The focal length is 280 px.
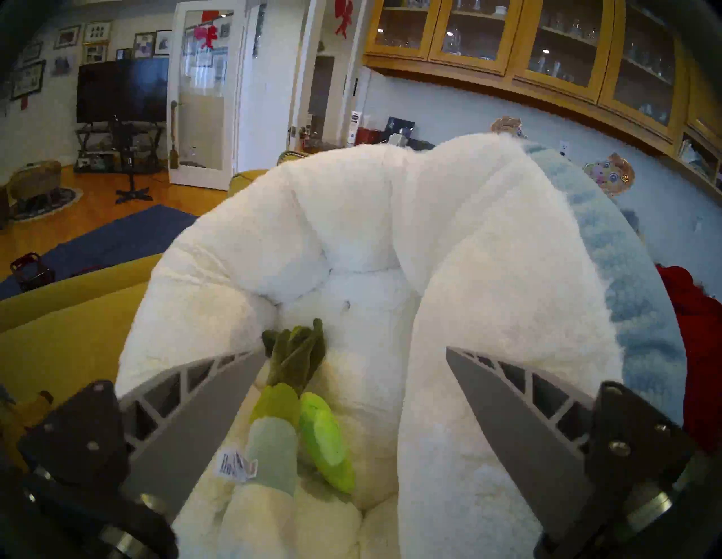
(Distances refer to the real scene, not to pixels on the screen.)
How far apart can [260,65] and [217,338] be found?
135.17 inches

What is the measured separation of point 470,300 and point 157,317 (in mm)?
277

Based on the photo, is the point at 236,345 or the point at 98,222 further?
the point at 98,222

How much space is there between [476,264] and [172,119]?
12.342 feet

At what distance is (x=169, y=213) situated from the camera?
90.03 inches

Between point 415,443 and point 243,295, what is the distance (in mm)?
240

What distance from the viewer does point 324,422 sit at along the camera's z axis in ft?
0.76

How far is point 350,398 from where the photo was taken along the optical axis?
0.30 metres

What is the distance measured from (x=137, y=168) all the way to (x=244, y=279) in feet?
13.52

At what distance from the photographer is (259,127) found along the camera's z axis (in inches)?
118.73

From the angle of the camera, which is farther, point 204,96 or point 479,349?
point 204,96

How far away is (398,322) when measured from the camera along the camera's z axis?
1.139 feet

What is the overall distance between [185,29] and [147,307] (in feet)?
12.16

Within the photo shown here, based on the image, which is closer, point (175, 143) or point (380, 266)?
point (380, 266)

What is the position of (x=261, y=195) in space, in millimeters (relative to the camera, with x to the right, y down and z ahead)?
(-108, -93, 304)

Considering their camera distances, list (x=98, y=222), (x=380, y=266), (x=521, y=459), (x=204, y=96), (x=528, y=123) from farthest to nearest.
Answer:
(x=204, y=96), (x=98, y=222), (x=528, y=123), (x=380, y=266), (x=521, y=459)

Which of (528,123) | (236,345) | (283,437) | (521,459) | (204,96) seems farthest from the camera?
(204,96)

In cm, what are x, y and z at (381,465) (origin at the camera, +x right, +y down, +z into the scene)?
(2.7, 20.1, 27.3)

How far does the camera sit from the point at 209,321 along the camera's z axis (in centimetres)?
27.0

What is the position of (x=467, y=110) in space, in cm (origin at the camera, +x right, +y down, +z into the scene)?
(67.0, -100.6, 153.2)

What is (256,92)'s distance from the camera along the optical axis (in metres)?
2.77

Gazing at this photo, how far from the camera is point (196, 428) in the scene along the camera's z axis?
7.0 centimetres

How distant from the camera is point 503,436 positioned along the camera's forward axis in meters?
0.07
